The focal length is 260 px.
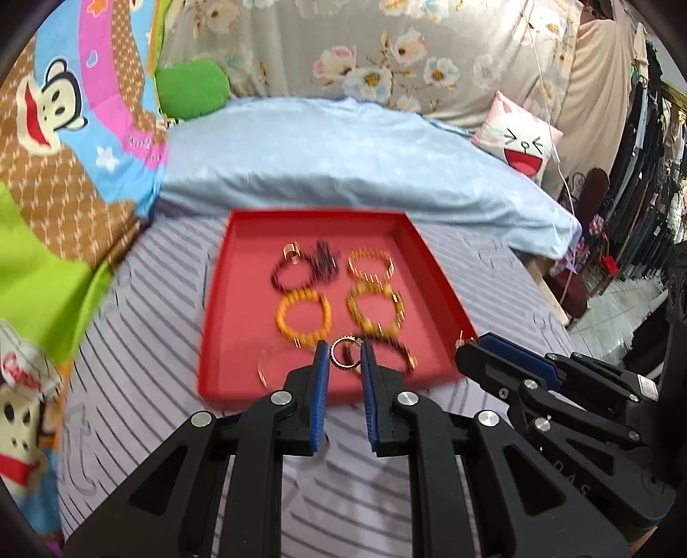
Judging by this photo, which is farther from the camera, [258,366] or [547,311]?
[547,311]

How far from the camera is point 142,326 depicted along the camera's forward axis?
0.228 m

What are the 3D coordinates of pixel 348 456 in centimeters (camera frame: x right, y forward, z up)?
(0.4, 18.1, -14.5)

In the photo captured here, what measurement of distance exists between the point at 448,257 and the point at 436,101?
1059 mm

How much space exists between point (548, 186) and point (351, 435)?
1.483 m

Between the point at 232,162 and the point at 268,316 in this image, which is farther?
the point at 232,162

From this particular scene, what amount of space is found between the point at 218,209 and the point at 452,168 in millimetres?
586

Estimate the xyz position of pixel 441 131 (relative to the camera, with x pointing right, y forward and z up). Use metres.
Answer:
(0.434, 0.984, 0.658)

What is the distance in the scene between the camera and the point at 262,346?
0.791ft

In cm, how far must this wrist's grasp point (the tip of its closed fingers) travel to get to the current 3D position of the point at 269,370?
12.7

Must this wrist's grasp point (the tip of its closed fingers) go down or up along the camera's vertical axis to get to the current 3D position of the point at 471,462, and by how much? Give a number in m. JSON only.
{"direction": "down", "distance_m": 0.021}

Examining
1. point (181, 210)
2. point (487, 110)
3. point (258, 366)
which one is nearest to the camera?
point (258, 366)

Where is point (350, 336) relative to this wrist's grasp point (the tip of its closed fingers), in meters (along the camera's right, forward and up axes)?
(0.007, 0.131, -0.023)

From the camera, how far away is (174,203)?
41.8cm

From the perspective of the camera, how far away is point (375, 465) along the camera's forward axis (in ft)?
0.581

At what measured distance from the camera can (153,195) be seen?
370 millimetres

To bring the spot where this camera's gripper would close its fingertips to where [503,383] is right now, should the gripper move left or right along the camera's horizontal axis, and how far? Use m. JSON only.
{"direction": "right", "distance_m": 0.074}

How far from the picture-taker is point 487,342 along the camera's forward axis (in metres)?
0.136

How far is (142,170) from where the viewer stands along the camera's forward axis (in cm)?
37.5

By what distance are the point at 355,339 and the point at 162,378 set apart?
0.199 metres

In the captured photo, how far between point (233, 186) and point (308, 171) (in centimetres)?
14.0

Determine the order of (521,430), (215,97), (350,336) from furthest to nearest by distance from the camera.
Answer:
(215,97) → (350,336) → (521,430)

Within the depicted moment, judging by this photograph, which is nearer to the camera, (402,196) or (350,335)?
(350,335)

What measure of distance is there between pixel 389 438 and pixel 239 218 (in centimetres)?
32.2

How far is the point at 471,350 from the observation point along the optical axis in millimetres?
125

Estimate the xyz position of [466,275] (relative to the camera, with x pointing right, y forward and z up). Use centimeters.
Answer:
(18.0, 35.9, 0.6)

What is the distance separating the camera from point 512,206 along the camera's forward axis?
1.791 feet
